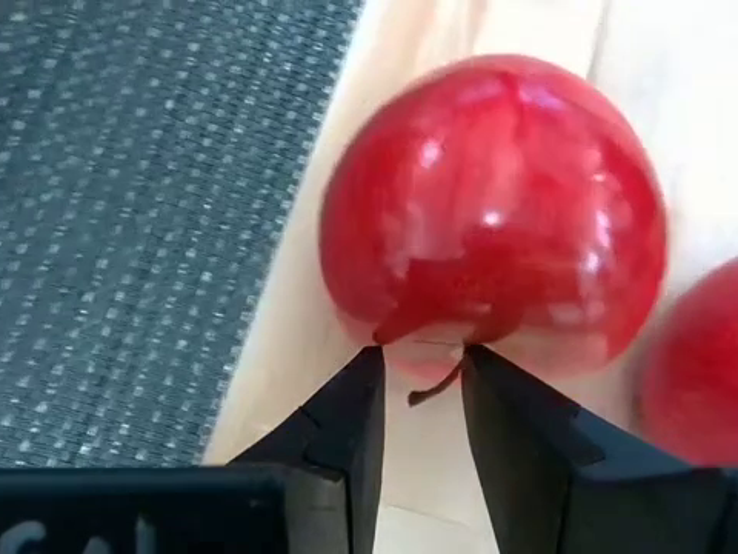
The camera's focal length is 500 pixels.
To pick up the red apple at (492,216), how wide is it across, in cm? 7.2 cm
